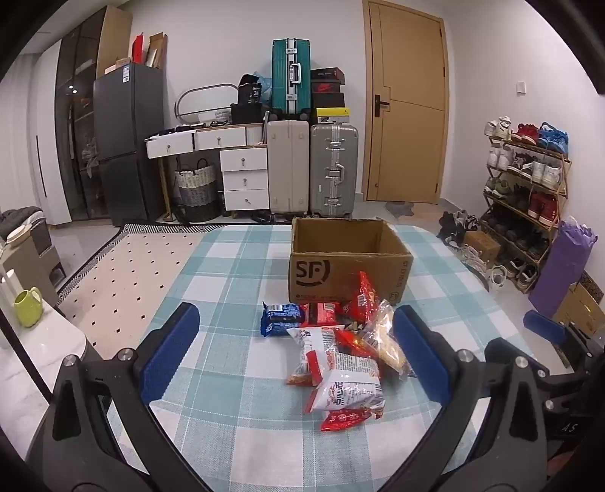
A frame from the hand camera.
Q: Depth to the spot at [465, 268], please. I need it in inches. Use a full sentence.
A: The spot at [465, 268] appears at a camera distance of 19.0 in.
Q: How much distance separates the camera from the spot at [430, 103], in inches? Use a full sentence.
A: The camera is separated from the spot at [430, 103] by 73.8 in.
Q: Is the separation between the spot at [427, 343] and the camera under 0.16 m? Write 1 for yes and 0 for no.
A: 1
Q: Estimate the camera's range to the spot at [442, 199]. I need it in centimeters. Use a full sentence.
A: From the viewpoint of this photo, the spot at [442, 199] is 237.4 cm away.
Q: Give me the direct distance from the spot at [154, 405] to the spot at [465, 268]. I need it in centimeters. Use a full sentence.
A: The vector from the spot at [154, 405] to the spot at [465, 268] has a length of 70.3 cm.
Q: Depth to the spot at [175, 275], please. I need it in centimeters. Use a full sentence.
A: The estimated depth of the spot at [175, 275] from the camera is 120.7 cm.
